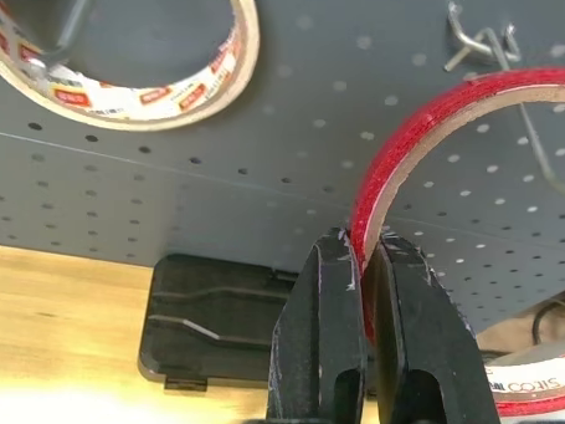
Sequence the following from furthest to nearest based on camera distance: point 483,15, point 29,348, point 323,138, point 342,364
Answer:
point 29,348 > point 323,138 > point 483,15 > point 342,364

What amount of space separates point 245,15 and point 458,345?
126 mm

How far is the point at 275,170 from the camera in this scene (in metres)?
0.27

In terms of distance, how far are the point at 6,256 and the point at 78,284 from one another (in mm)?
51

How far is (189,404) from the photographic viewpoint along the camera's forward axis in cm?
33.2

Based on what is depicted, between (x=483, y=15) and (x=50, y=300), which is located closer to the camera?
(x=483, y=15)

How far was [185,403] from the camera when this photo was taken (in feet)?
1.09

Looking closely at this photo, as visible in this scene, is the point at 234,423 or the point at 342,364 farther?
the point at 234,423

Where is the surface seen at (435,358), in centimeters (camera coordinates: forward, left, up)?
(8.1, -2.6, -2.5)

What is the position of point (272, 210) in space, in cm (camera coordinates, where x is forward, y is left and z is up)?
(29.9, 0.6, 0.1)

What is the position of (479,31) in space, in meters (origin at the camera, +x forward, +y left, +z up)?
(0.185, -0.076, 0.070)

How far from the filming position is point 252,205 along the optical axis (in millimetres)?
294

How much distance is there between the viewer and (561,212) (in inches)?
11.51

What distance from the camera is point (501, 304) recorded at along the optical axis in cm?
42.3

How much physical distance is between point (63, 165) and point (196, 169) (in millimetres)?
69

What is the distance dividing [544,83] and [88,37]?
158mm

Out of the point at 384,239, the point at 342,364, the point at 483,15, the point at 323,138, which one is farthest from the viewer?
the point at 323,138

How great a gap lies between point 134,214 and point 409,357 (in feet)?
0.83

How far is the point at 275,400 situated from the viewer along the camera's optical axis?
8.1cm

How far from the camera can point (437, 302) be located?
0.09 metres

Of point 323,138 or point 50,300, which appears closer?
point 323,138

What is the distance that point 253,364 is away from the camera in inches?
12.82

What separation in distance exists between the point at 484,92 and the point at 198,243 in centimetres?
25.6
